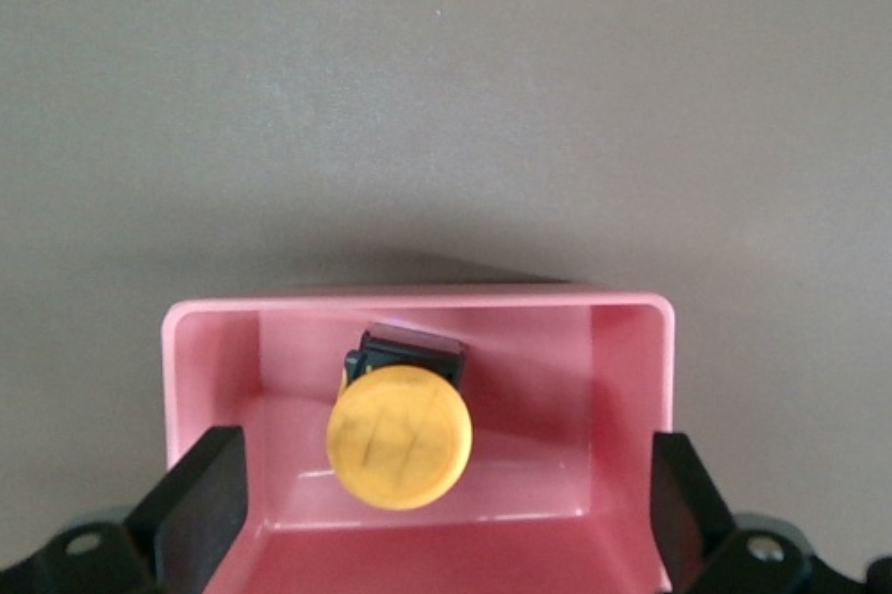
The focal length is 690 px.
[request] In terms of the image's left and right, which way does the yellow button at pixel column 398, row 436 go to reach the pink bin at pixel column 541, row 532?
[reply] right
[request] Does the gripper overshoot the pink bin at pixel column 541, row 532 with its fingertips when it advances 0.041 m in its pointing direction?
[reply] nope
[request] To reach the yellow button at pixel column 398, row 436 in this image, which way should the pink bin at pixel column 541, row 532 go vertically?
[reply] up
